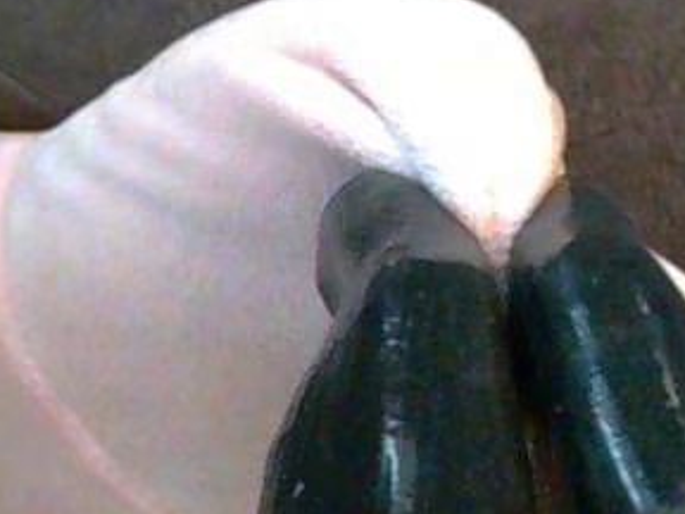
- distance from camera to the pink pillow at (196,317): 13.4 cm
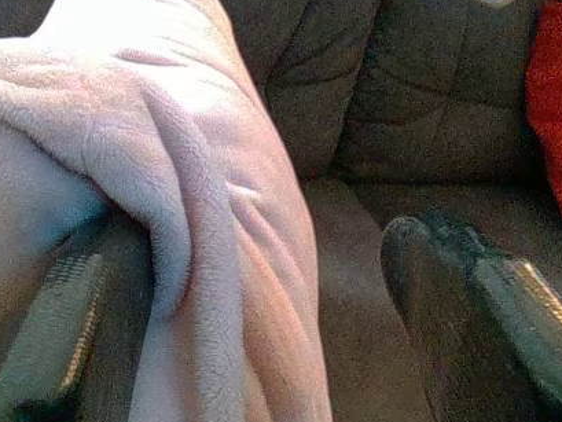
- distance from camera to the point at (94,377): 6.3 cm
